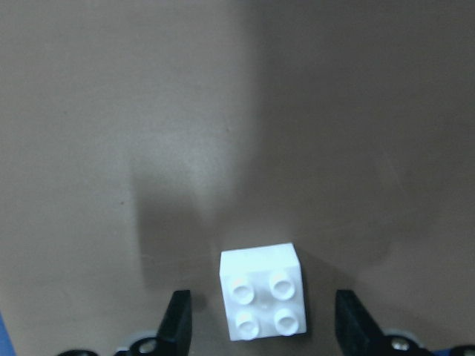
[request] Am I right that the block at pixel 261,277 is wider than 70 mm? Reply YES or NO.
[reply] NO.
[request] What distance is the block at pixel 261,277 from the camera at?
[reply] Approx. 14.2 cm.
